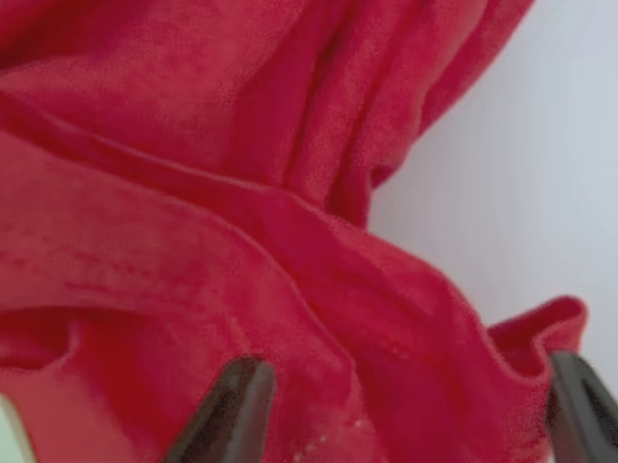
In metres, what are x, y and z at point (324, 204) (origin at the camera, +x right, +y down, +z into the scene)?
(0.003, -0.005, 0.126)

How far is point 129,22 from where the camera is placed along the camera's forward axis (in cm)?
11.5

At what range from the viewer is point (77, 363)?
0.378 feet

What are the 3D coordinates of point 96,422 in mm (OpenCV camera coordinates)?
(-35, 32, 113)

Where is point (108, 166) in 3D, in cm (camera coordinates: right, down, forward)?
(-3.1, -1.0, 11.4)

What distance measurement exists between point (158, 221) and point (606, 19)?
0.386ft

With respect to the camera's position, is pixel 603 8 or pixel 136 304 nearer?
pixel 136 304

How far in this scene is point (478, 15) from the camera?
0.406 feet

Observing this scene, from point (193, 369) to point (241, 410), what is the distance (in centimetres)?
2.9

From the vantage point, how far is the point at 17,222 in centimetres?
11.2

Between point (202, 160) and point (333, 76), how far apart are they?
2.7cm

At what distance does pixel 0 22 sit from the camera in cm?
11.5

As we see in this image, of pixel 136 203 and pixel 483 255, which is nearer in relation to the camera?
pixel 136 203

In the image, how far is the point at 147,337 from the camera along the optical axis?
0.386 feet

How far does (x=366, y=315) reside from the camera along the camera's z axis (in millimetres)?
116

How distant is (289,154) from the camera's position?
124 millimetres

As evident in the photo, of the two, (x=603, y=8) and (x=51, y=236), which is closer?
(x=51, y=236)

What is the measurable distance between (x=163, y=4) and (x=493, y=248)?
92 millimetres

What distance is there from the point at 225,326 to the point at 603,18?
118 millimetres

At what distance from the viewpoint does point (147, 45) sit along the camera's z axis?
0.371 ft

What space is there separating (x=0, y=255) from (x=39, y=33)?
3.6 cm
